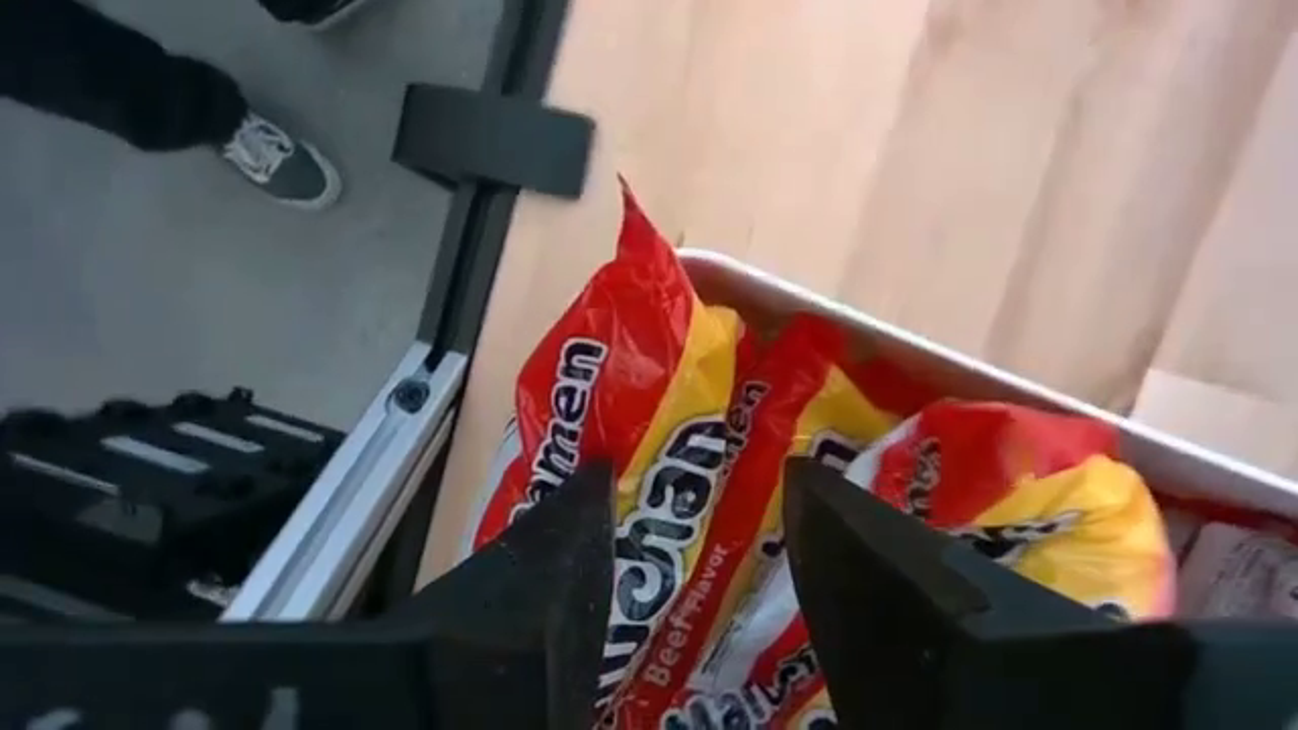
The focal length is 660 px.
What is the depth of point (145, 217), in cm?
99.4
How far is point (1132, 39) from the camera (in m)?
0.177
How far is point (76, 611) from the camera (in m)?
0.211
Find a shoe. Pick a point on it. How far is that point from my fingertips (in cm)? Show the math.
Where the fingertips would meet: pixel (707, 481), depth ≈ 10.9 cm
Shoe: pixel (272, 159), depth ≈ 91.2 cm
Ahead = object depth - fingertip depth = 91.2 - 10.9 = 80.3 cm
Right of the fingertips ≈ -53.2 cm
Down from the fingertips ≈ -31.4 cm
Distance = √(ahead² + right² + down²) = √(80.3² + (-53.2)² + (-31.4)²) = 101.3 cm
